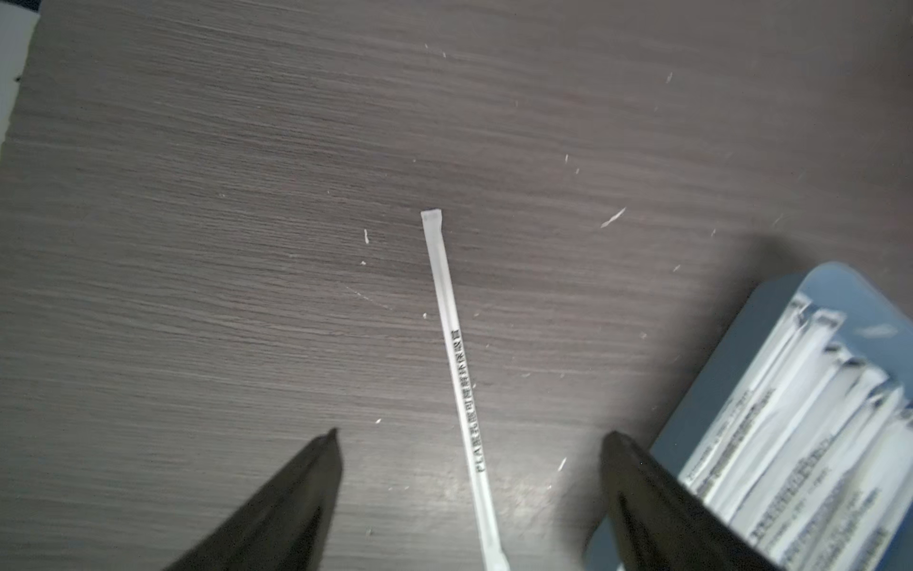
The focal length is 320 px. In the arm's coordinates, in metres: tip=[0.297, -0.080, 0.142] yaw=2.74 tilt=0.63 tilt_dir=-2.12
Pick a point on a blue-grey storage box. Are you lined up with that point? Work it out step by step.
Blue-grey storage box: at (838, 290)
Going straight down, the gripper lands at: (444, 384)
Error right in the image: about 0.276 m
Error up in the image: about 0.059 m
Image right, in the arm's axes = (cos(yaw), sin(yaw)) = (cos(2.74), sin(2.74)) = (-0.920, 0.391)
Image up, in the arm's axes = (-sin(yaw), cos(yaw)) = (-0.391, -0.920)
Move = error right * image right + error up * image up = 0.276 * (-0.920, 0.391) + 0.059 * (-0.391, -0.920) = (-0.277, 0.054) m
Goal = tip + move = (0.297, -0.080) + (-0.277, 0.054) = (0.020, -0.026) m
Distance to move = sqrt((-0.277)^2 + 0.054^2) = 0.282 m
Lined up (within 0.02 m)? 0.282 >= 0.02, so no
